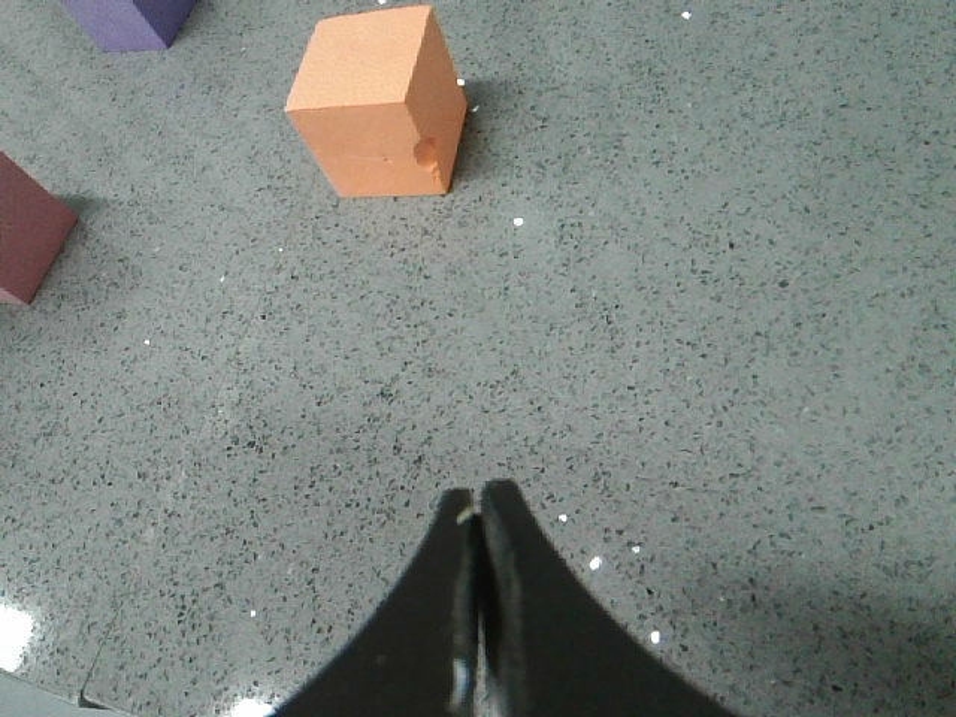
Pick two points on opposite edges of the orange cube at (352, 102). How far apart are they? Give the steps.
Physical size ≈ 9.1 cm
Edge pixels: (287, 104), (465, 99)
Apparent size = sqrt((465 - 287)^2 + (104 - 99)^2) = 178 px
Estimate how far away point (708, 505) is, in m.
0.258
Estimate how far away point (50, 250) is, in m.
0.425
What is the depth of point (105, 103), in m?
0.494
